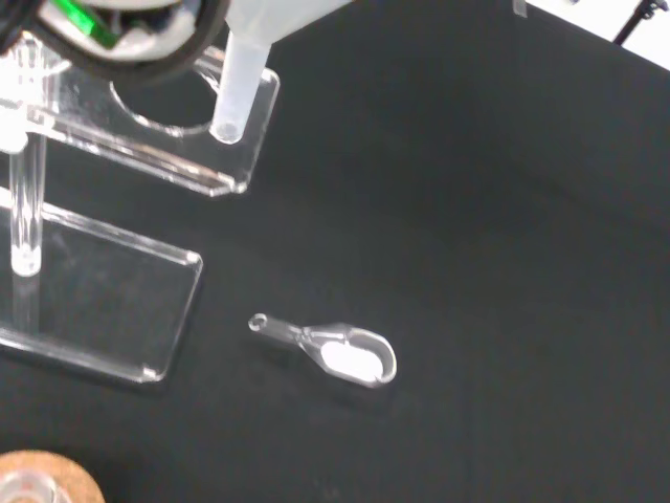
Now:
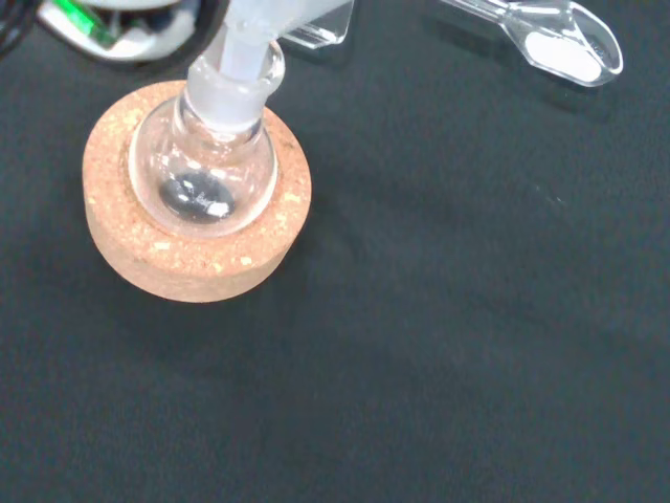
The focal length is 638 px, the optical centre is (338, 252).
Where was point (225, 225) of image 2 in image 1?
out of view
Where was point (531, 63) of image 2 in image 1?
[325, 370]
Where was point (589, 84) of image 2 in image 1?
[371, 384]
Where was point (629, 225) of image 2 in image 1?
out of view
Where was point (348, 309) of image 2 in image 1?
out of view
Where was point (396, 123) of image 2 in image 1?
[205, 443]
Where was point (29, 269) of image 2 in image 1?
out of view
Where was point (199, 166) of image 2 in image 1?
out of view
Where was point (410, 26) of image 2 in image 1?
[226, 352]
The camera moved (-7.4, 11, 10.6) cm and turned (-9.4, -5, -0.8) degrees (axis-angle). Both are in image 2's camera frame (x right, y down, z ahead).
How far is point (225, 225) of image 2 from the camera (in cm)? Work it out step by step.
Same point in image 1: out of view, so can't triangulate
Depth ≈ 21.8 cm
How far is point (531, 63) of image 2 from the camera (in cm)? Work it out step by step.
Same point in image 1: (325, 370)
Lens distortion: small
With the camera's turn undone = (325, 370) rotated by (9.4, 5, 0.8) degrees = (380, 264)
Disparity in y = 264 - 63 = 201 px
Pixels from centre = 264 - 252 = 12 px
Depth = (focal length · move down - pixels from centre · move ahead) / disparity = (638 · 11 - 12 · 10.6) / 201 = (7018 - 127.2) / 201 = 6890.8 / 201 = 34.3 cm
